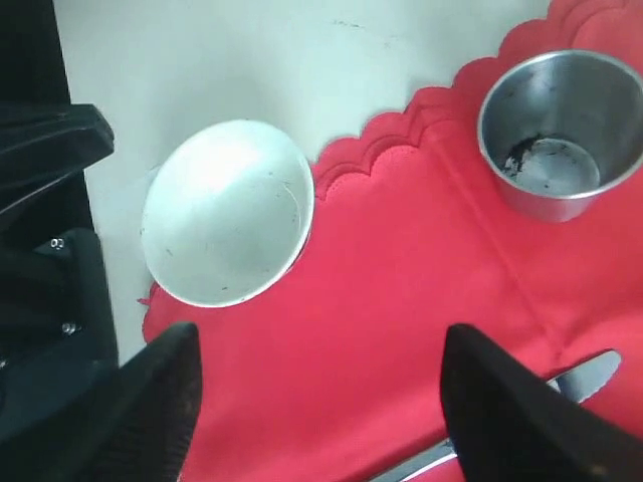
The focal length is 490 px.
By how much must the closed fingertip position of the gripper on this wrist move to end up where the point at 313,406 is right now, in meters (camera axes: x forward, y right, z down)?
(0.195, -0.005, 0.083)

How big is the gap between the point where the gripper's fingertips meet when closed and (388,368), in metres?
0.198

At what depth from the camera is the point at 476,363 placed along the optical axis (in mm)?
97

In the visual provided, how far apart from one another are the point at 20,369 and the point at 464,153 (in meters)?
0.358

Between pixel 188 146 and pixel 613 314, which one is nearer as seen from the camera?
pixel 613 314

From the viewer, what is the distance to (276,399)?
0.324 m

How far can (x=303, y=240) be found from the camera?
0.295 m

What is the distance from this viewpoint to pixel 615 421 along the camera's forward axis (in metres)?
0.261

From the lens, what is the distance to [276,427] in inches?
12.54

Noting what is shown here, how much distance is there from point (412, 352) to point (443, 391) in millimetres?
193

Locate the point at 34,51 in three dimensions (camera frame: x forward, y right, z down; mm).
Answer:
(514, -292, -175)

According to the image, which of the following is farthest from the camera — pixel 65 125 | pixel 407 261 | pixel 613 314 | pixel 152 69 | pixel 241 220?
pixel 152 69

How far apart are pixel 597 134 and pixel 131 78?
1.271ft

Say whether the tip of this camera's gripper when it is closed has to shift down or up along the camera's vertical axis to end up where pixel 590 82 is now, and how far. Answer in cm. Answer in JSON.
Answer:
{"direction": "up", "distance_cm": 10.5}

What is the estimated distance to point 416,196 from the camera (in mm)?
331

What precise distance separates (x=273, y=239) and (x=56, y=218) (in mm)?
219

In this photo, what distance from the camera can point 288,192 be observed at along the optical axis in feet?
1.178

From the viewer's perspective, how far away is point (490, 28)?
35.5 cm

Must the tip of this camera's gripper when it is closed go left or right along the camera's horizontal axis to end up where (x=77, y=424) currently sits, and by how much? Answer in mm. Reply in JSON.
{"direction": "left", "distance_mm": 37}

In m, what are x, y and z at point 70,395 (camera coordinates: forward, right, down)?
(0.363, -0.180, 0.126)

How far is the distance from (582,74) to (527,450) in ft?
0.763

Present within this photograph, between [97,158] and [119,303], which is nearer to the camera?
[97,158]

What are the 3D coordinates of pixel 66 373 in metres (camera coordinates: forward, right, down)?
(0.368, -0.186, 0.111)

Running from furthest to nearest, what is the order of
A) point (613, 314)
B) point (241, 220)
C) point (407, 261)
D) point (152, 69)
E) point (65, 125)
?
point (152, 69), point (241, 220), point (407, 261), point (613, 314), point (65, 125)

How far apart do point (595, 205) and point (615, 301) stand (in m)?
0.056

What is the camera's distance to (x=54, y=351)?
37.3cm
